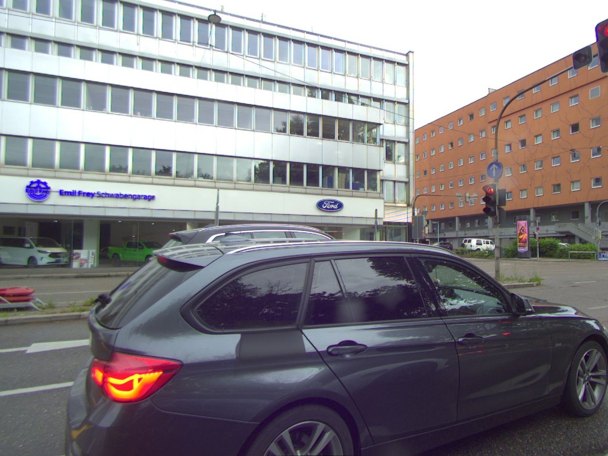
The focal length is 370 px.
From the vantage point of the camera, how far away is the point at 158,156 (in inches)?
1011

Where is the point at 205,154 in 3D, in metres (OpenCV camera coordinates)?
(-6.97, -5.02, 27.12)

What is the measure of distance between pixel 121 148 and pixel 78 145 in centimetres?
380

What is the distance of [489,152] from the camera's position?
65800mm

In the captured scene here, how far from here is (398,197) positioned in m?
35.1

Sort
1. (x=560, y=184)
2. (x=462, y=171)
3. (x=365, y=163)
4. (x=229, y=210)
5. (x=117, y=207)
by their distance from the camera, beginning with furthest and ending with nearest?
(x=462, y=171) → (x=560, y=184) → (x=365, y=163) → (x=229, y=210) → (x=117, y=207)

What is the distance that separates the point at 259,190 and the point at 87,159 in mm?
11857

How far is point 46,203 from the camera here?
70.6 feet

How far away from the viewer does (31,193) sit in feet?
69.4

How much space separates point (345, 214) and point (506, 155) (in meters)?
48.0

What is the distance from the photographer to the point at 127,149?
23.2 metres

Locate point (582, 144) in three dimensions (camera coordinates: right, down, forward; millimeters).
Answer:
(38683, -11080, 50373)

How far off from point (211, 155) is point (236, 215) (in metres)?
4.05

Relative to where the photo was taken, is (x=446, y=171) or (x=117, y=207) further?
(x=446, y=171)

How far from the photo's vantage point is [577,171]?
167 feet

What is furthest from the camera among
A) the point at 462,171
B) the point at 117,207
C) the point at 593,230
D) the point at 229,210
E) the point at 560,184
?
the point at 462,171

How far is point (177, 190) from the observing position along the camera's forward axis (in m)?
23.8

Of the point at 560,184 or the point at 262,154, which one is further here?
the point at 560,184

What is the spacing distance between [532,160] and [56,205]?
62.5 m

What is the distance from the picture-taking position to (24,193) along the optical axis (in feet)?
69.4

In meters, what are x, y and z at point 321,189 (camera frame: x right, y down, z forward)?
(1.27, -2.67, 27.08)

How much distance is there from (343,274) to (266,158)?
85.5 ft

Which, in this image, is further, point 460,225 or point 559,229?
point 460,225
